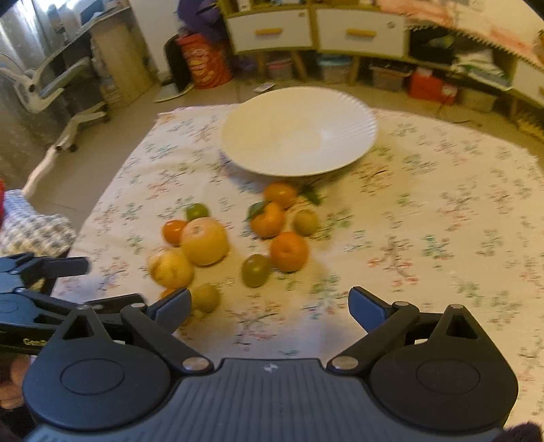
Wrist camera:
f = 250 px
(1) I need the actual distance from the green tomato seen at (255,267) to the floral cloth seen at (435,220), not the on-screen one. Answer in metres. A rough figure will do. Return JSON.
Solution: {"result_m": 0.20}
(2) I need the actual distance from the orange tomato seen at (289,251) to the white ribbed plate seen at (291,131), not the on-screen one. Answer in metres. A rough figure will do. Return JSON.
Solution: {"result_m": 0.21}
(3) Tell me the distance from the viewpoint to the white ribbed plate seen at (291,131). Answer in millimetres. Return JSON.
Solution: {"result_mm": 356}
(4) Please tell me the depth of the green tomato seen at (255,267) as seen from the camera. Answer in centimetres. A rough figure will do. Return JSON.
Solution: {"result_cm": 23}
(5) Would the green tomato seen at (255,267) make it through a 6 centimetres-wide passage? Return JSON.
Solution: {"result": true}
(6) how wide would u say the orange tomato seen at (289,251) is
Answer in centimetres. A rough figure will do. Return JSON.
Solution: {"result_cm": 4}
